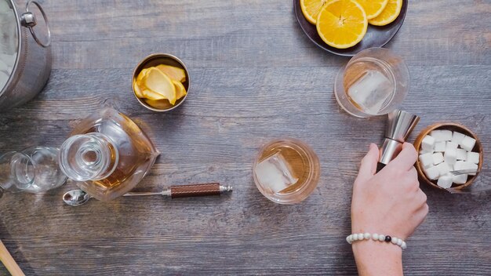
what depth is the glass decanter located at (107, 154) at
75.3 centimeters
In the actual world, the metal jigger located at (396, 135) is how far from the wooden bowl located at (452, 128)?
7.2 centimeters
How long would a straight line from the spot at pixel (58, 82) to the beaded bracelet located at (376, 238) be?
44.8 centimeters
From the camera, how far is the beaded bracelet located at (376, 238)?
81.5 centimeters
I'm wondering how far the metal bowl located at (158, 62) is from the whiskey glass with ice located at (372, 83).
27.2 centimeters
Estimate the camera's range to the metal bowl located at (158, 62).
84.3 centimeters
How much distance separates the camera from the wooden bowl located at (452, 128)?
84.8 centimeters
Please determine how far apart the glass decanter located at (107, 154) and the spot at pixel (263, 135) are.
21.2 centimeters
